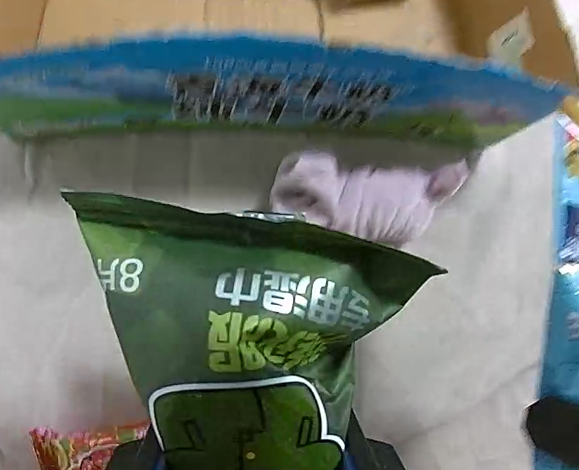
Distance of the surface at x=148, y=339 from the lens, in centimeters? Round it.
~8 cm.
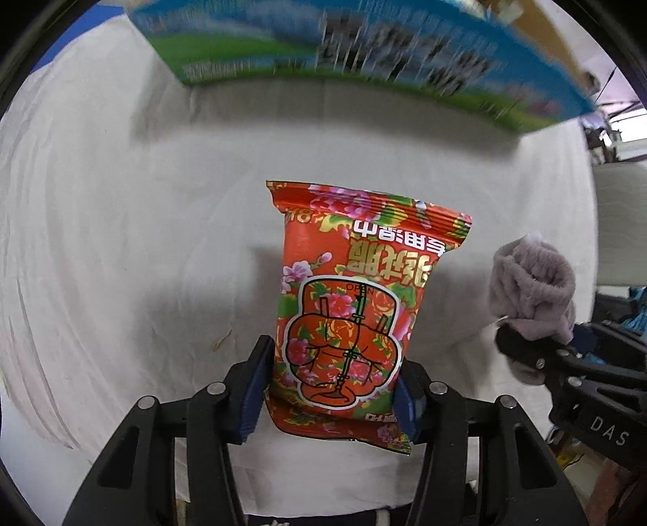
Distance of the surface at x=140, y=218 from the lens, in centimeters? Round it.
~14 cm.
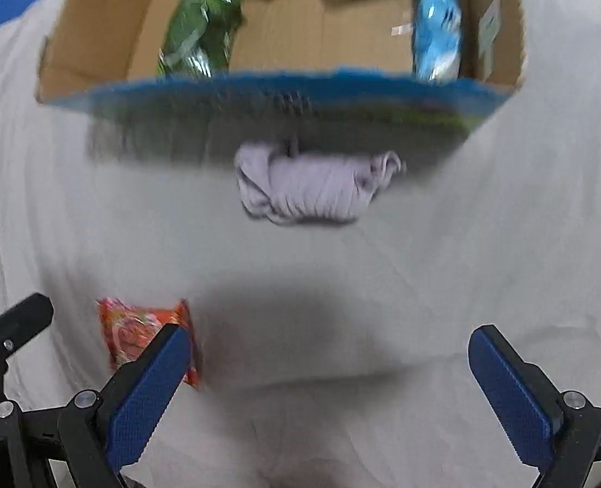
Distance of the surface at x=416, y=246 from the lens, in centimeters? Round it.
~23 cm.
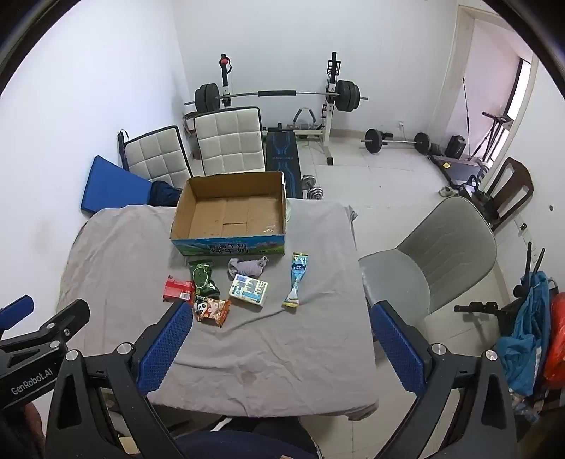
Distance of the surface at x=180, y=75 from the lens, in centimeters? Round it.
~141 cm.
